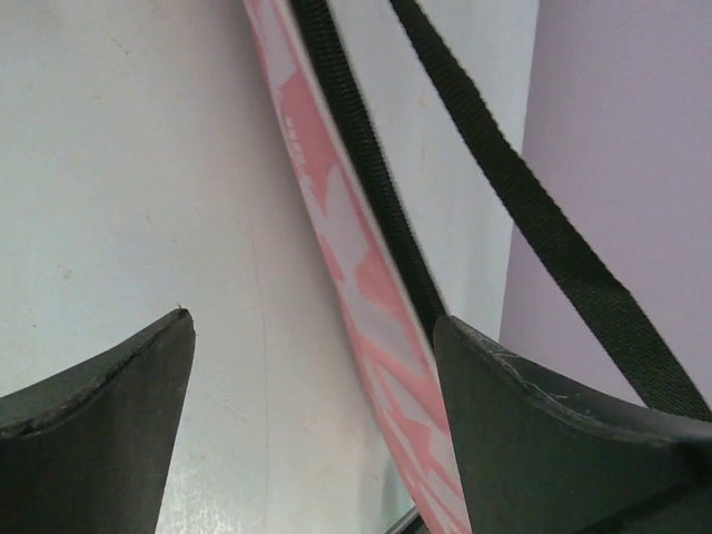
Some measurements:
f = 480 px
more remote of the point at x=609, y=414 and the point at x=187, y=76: point at x=187, y=76
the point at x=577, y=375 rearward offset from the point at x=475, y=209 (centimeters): 15.2
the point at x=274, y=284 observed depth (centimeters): 31.6
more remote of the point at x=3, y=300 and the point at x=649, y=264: point at x=649, y=264
